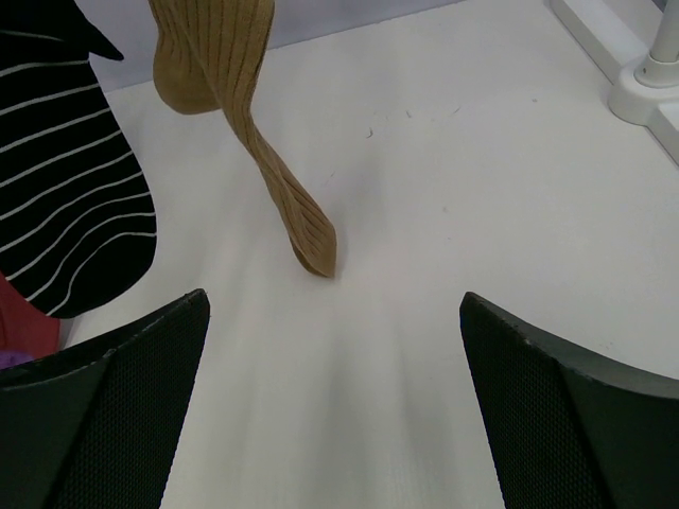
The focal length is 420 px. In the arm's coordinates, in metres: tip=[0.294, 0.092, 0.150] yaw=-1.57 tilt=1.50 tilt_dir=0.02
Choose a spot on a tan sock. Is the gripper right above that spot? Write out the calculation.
Tan sock: pixel (229, 64)
Going straight down, the gripper lands at: (394, 406)
Offset right in the image ≈ -0.034 m
Offset up in the image ≈ 0.095 m
Image right, in the arm's axes = (cos(yaw), sin(yaw)) = (cos(-1.57), sin(-1.57)) = (0.001, -1.000)
Image up, in the arm's axes = (-sin(yaw), cos(yaw)) = (1.000, 0.001)
Move = offset right * image right + offset up * image up = -0.034 * (0.001, -1.000) + 0.095 * (1.000, 0.001) = (0.095, 0.034) m
Target = tip + move = (0.294, 0.092) + (0.095, 0.034) = (0.389, 0.126) m
Length of the move = sqrt(0.095^2 + 0.034^2) = 0.101 m
Lined up (within 0.02 m)? 0.101 >= 0.02, so no
